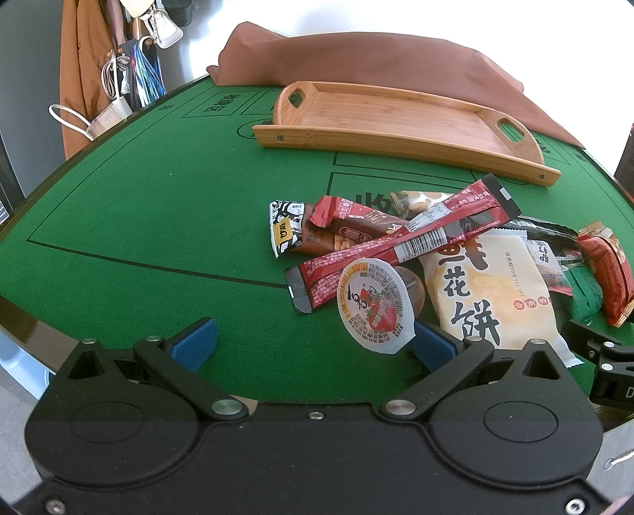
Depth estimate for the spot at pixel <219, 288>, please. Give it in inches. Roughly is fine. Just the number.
7

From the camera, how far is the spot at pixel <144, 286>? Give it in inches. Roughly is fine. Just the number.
7

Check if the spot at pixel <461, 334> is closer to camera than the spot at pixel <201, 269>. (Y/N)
Y

